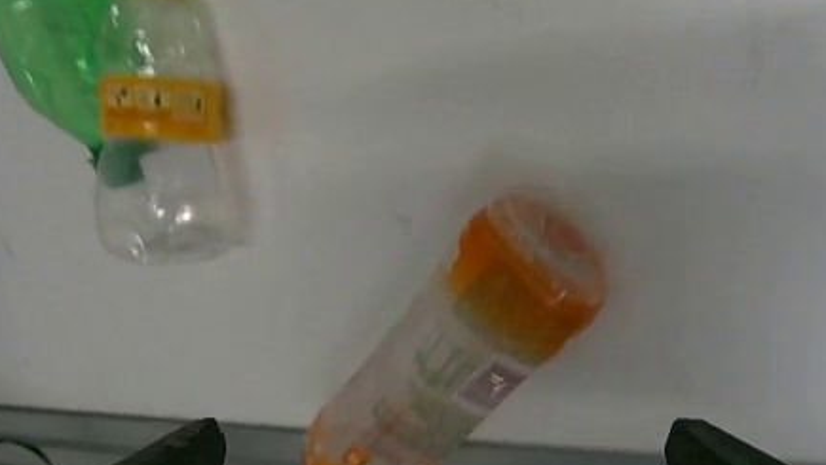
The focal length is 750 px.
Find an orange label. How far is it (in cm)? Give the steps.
Pixel: (141, 107)
Edge pixels: (98, 105), (225, 111)
Size in the image = √((225 - 98)² + (111 - 105)²) = 127 px
Real size ≈ 5.6 cm
Depth = focal length × real size / size in the image = 750 × 5.6 / 127 = 33.1 cm
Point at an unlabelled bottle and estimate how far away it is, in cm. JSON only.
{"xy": [521, 287], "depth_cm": 27.8}
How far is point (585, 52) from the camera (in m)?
0.30
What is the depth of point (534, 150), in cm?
31.9
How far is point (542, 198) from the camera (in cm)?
32.4
